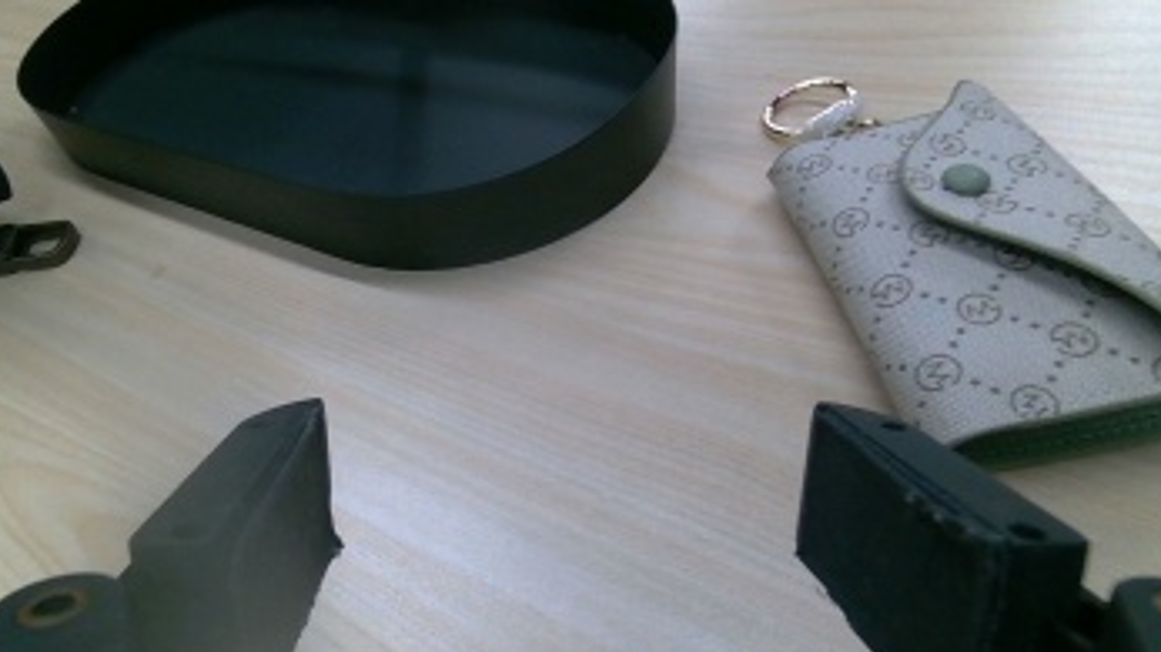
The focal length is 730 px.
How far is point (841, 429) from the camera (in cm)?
9.0
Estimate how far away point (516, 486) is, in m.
0.174
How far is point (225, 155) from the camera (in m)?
0.288
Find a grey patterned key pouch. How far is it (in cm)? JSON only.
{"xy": [1032, 319], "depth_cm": 15.1}
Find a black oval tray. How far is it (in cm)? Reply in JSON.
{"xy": [409, 132], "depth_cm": 27.1}
